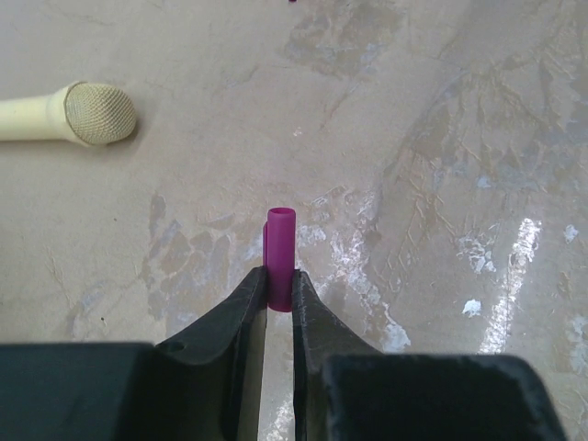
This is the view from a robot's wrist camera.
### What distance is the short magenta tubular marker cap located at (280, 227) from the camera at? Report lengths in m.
about 0.136m

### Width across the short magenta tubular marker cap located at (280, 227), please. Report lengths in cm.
about 1.2cm

